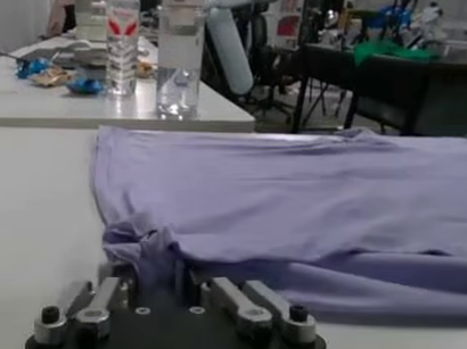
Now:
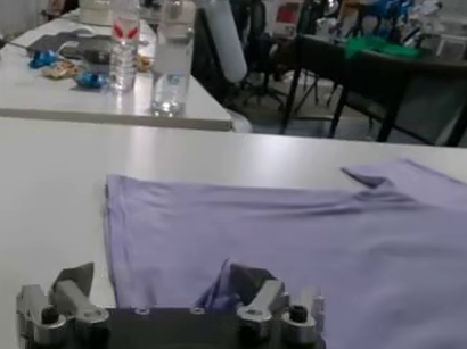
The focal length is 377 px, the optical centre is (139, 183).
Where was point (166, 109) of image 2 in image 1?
[175, 112]
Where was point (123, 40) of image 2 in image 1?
[120, 38]
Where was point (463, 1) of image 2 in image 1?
[462, 8]
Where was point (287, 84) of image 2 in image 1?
[292, 97]
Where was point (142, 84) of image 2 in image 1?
[144, 89]
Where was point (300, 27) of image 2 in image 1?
[300, 40]
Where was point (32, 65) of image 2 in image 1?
[20, 74]
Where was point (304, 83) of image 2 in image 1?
[310, 95]
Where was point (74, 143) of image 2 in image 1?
[60, 152]
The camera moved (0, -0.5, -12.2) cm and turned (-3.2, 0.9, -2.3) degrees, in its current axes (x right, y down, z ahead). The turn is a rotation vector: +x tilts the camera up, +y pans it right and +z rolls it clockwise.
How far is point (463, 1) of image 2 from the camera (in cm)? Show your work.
In image 1: (462, 8)
Lens distortion: small
Without the rotation = (462, 8) rotated by (3.2, -0.9, 2.3) degrees = (468, -2)
Parallax in x = 468 - 463 = 5 px, too small to triangulate
Estimated depth: about 690.6 cm
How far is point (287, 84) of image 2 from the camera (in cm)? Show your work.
In image 1: (292, 97)
Lens distortion: small
Without the rotation = (292, 97) rotated by (3.2, -0.9, 2.3) degrees = (291, 81)
Parallax in x = 291 - 287 = 4 px, too small to triangulate
Estimated depth: about 449.2 cm
